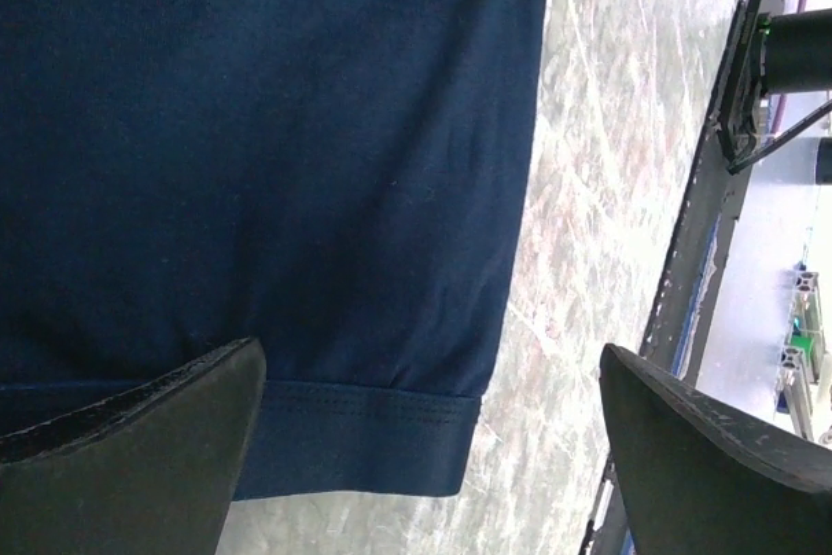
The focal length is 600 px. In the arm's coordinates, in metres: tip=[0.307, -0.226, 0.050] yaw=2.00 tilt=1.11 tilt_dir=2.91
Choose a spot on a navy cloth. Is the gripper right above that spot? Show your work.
Navy cloth: at (199, 142)
Spot straight below the gripper: (362, 343)
Error right in the image ≈ -0.043 m
Error up in the image ≈ 0.050 m
Image right, in the arm's axes = (cos(yaw), sin(yaw)) = (cos(2.00), sin(2.00)) = (-0.416, 0.909)
Image up, in the arm's axes = (-sin(yaw), cos(yaw)) = (-0.909, -0.416)
Move = error right × image right + error up × image up = -0.043 × (-0.416, 0.909) + 0.050 × (-0.909, -0.416) = (-0.028, -0.060) m
Target = tip + move = (0.307, -0.226) + (-0.028, -0.060) = (0.279, -0.286) m
Length of the move = √((-0.028)² + (-0.060)²) = 0.066 m
Lined up (within 0.02 m)? 0.066 ≥ 0.02, so no
